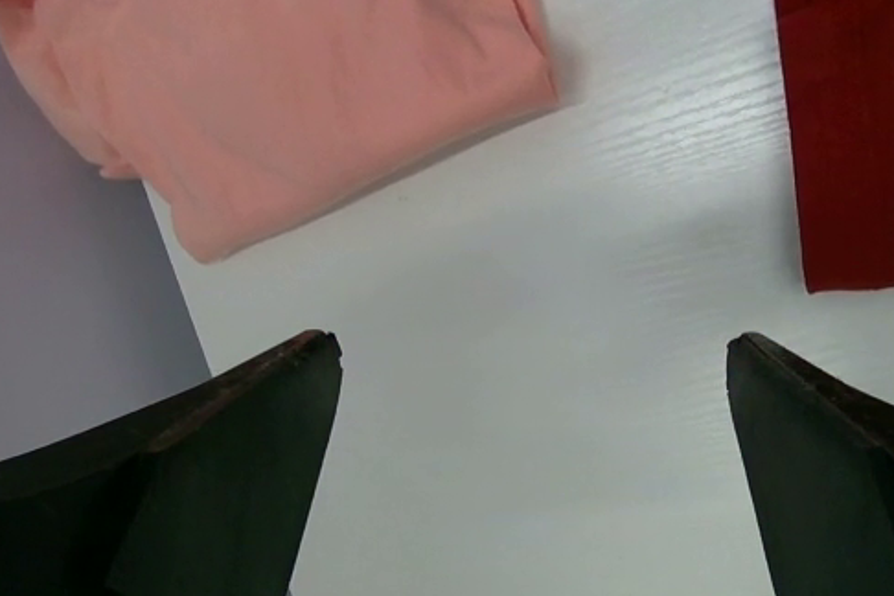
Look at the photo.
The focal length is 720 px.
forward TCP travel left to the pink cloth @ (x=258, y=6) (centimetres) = 16
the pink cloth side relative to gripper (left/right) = left
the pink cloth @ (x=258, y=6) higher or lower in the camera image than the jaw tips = higher
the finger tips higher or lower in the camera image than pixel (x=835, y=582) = higher
